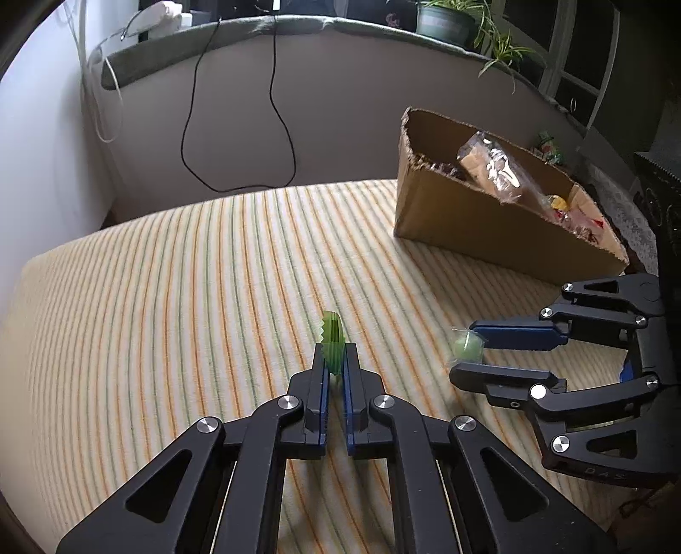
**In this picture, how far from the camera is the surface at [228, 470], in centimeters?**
roughly 6.0 cm

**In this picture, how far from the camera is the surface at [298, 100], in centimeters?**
roughly 40.2 cm

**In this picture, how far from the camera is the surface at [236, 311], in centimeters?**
roughly 14.3 cm

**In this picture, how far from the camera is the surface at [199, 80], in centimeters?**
roughly 30.4 cm

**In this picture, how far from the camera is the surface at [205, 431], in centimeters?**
roughly 6.1 cm

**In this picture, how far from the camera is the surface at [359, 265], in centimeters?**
roughly 17.4 cm

